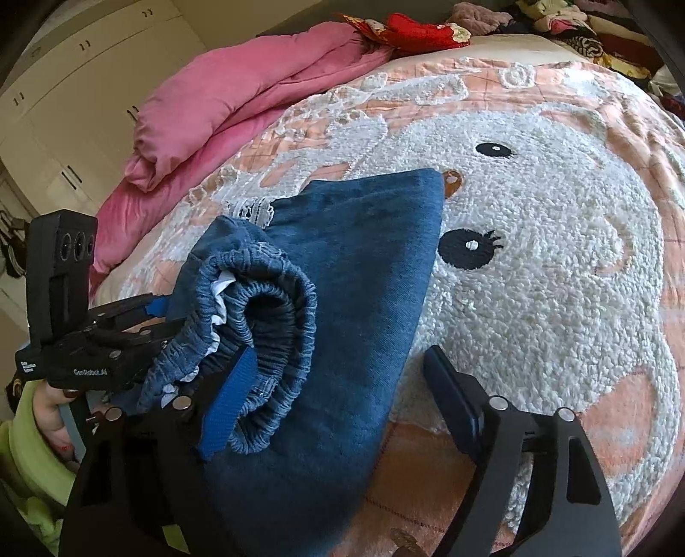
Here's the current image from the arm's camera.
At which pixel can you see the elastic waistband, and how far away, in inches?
x=274, y=309, 4.5 inches
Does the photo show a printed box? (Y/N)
N
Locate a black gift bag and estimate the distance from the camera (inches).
Not in frame
